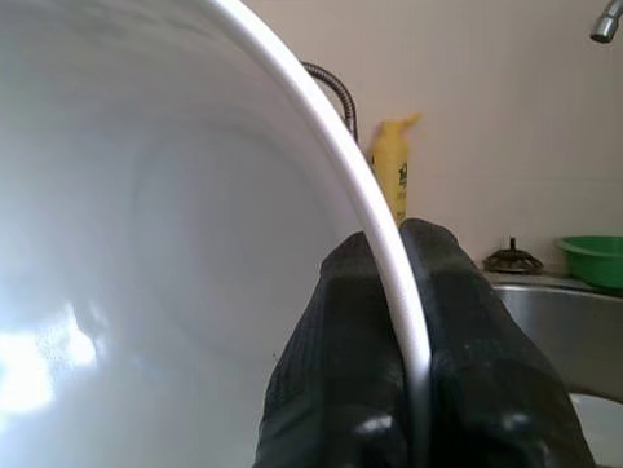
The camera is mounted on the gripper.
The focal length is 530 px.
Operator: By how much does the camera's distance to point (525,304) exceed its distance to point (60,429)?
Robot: 456 mm
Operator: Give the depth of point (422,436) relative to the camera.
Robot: 62 mm
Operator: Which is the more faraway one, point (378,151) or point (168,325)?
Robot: point (378,151)
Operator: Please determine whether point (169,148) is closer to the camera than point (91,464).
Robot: yes
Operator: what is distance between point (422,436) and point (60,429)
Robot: 124 mm
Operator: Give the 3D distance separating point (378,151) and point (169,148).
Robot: 556 mm
